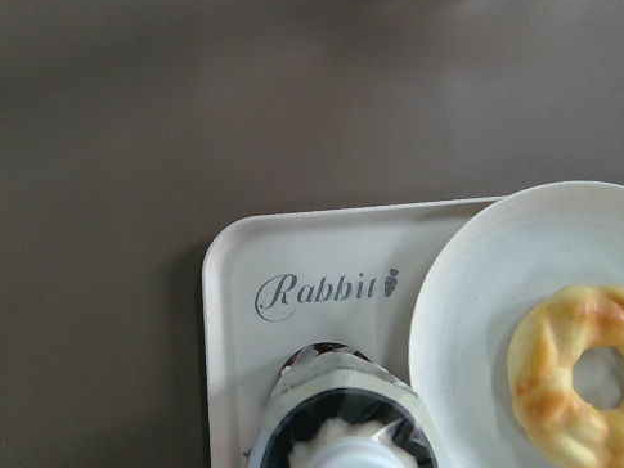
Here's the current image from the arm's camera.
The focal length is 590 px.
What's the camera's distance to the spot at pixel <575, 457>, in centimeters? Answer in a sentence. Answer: Looking through the camera, the spot at pixel <575, 457> is about 32.5 centimeters away.
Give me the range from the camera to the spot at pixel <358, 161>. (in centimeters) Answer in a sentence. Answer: In camera coordinates, the spot at pixel <358, 161> has a depth of 37.5 centimeters.
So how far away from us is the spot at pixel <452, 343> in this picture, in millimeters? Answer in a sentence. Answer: The spot at pixel <452, 343> has a depth from the camera of 355 millimeters.
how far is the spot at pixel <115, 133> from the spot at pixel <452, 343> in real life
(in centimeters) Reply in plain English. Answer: Straight-line distance, the spot at pixel <452, 343> to the spot at pixel <115, 133>: 24.6 centimeters.
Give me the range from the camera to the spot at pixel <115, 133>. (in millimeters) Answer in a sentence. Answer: From where the picture was taken, the spot at pixel <115, 133> is about 376 millimeters away.
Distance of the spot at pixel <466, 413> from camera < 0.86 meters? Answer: Yes
